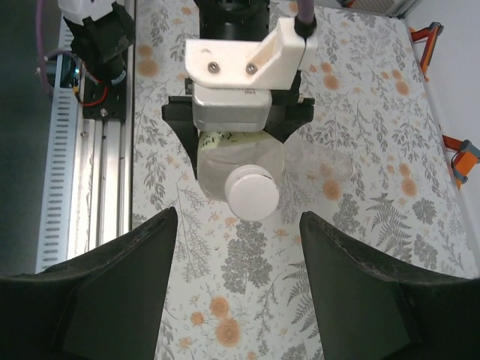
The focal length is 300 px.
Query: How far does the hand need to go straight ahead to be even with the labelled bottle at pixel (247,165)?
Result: Still 3.6 cm.
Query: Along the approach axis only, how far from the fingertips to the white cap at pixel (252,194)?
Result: 1.8 cm.
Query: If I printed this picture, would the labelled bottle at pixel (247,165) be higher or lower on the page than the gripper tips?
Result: In the picture, the labelled bottle at pixel (247,165) appears higher than the gripper tips.
